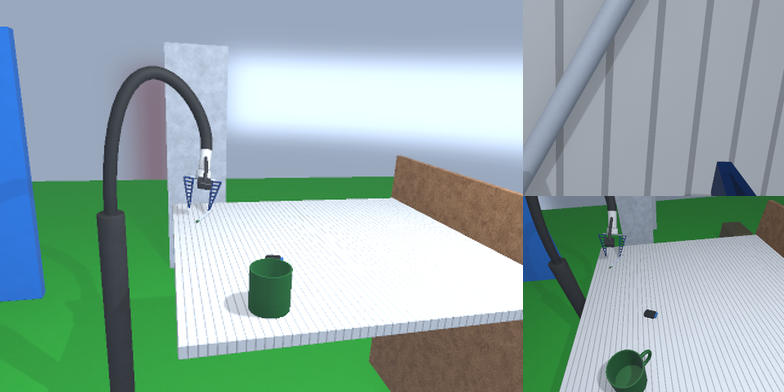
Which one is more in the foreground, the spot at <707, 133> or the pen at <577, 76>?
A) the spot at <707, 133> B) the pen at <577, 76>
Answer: B
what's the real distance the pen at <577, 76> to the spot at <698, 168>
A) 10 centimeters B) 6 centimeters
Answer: B
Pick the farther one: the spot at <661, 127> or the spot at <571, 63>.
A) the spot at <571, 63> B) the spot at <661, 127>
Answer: B
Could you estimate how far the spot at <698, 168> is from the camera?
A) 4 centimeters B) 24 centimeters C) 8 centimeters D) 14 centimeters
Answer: D
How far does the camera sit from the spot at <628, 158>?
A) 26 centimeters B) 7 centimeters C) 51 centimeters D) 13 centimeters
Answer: D
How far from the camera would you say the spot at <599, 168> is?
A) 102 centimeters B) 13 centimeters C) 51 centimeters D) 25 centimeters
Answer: B
